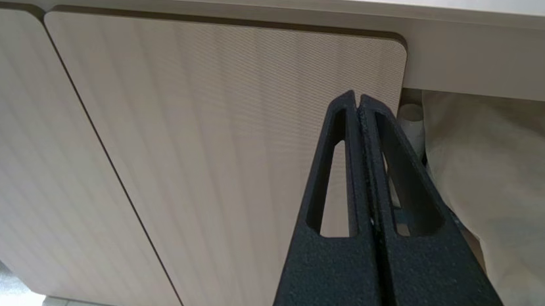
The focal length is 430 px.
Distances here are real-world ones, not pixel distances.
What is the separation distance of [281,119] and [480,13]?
25.3cm

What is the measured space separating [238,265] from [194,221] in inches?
5.72

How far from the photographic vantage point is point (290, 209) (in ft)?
2.18

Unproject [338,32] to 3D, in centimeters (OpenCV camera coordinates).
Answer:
(6.8, -12.2, 42.4)

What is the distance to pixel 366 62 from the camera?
438 mm

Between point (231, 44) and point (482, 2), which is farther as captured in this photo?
point (231, 44)

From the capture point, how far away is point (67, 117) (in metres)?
0.61

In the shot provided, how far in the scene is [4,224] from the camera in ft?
2.99

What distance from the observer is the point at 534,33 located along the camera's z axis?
1.246 feet

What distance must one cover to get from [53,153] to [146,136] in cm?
17.9

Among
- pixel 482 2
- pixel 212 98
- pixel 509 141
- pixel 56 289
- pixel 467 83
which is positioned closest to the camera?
pixel 482 2

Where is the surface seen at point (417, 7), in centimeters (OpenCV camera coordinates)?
(13.8, -13.8, 38.7)

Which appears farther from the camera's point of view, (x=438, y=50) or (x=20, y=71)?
(x=20, y=71)

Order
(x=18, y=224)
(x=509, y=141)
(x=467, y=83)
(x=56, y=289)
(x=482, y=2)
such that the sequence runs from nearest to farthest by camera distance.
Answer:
(x=482, y=2) → (x=467, y=83) → (x=509, y=141) → (x=18, y=224) → (x=56, y=289)

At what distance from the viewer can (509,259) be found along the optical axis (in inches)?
27.46

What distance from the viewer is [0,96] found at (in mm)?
614

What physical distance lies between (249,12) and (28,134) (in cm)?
41.8

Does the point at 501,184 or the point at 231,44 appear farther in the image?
the point at 501,184

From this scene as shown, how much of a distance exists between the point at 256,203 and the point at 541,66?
0.43 m

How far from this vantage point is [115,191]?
2.395ft

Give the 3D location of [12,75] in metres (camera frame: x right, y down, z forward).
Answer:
(-0.327, -0.099, 0.578)

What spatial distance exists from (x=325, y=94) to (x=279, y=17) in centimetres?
10.3

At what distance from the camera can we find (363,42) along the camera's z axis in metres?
0.42
